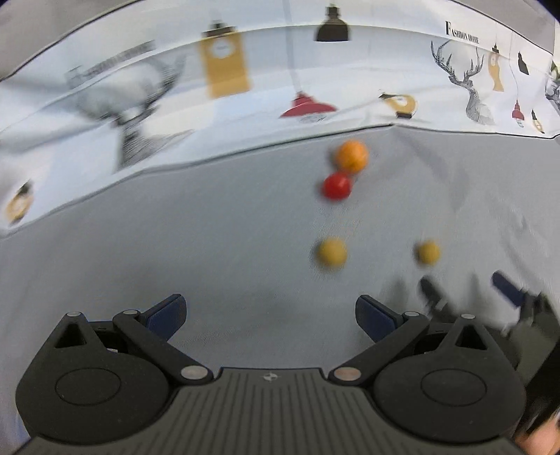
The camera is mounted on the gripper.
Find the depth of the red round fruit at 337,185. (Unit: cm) 25.4 cm, roughly.
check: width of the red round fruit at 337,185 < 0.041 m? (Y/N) Y
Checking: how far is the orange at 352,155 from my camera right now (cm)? Around 26.1 cm.
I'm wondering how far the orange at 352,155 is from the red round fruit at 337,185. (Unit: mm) Around 42 mm.
